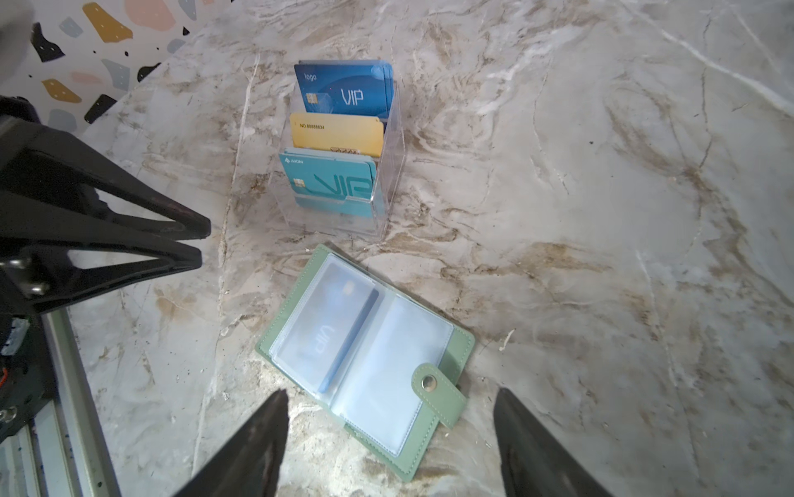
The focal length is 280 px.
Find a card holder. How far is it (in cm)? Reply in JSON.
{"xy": [449, 397], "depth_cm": 18.6}
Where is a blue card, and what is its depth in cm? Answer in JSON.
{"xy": [344, 90], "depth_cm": 24.7}
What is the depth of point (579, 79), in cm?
27.2
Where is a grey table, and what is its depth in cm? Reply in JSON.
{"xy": [602, 258], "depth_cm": 21.4}
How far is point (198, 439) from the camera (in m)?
0.233
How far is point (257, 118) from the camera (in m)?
0.353
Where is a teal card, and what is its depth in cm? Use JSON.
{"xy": [330, 180], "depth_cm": 24.7}
